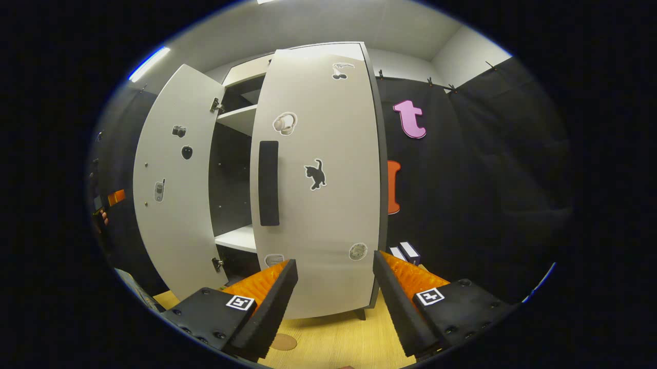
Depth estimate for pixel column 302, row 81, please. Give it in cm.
28.4 cm

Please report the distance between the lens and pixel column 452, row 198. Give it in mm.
767 mm

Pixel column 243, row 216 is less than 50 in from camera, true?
Yes

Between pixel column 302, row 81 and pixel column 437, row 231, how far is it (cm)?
102.1 cm

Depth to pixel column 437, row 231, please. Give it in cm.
78.4 cm

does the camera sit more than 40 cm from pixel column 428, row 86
Yes

